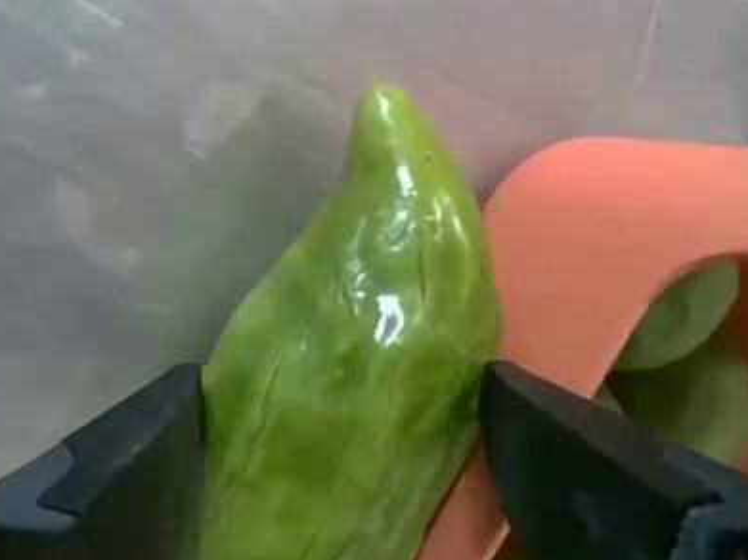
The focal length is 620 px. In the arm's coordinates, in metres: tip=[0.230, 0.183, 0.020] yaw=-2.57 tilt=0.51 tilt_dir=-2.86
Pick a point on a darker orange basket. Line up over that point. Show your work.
Darker orange basket: at (618, 211)
Where the gripper would land: (350, 388)
Offset right in the picture ≈ 0.054 m
Offset up in the picture ≈ 0.026 m
Picture right, in the arm's axes = (cos(yaw), sin(yaw)) = (cos(-2.57), sin(-2.57)) = (-0.841, -0.541)
Picture up, in the arm's axes = (-sin(yaw), cos(yaw)) = (0.541, -0.841)
Move = offset right × picture right + offset up × picture up = 0.054 × (-0.841, -0.541) + 0.026 × (0.541, -0.841) = (-0.031, -0.051) m
Target = tip + move = (0.230, 0.183) + (-0.031, -0.051) = (0.199, 0.132) m
Distance to move = √((-0.031)² + (-0.051)²) = 0.060 m
Lined up to begin with (within 0.02 m)? 0.060 ≥ 0.02, so no
